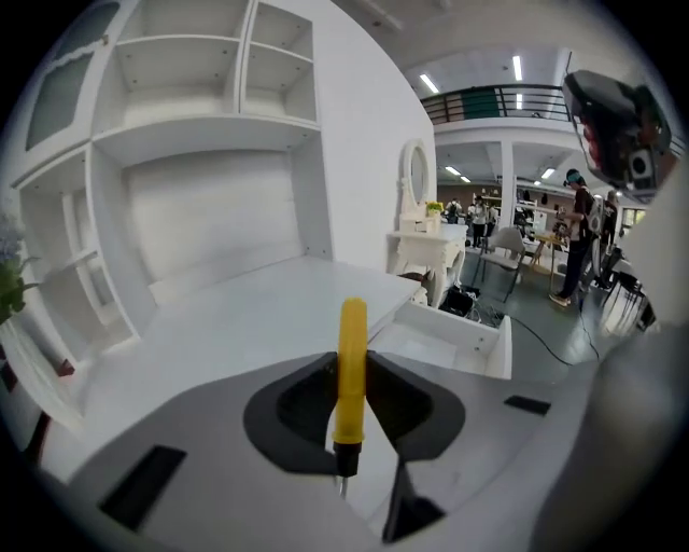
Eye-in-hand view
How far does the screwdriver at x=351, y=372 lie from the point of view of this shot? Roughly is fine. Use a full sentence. The distance from the camera to the screwdriver at x=351, y=372 is 4 in.
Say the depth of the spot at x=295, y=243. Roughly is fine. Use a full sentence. Measured from the camera, the spot at x=295, y=243 is 31 in away.
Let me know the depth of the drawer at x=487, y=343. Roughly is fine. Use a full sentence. Relative to the camera, the drawer at x=487, y=343 sits at a depth of 12 in.
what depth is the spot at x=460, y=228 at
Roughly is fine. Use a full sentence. Looking through the camera, the spot at x=460, y=228 is about 60 in away.
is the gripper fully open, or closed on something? It's closed on something, with the jaws pinching the object between them.
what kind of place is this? a large indoor workshop or lab-like space with white furniture
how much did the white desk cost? can't tell from a photo
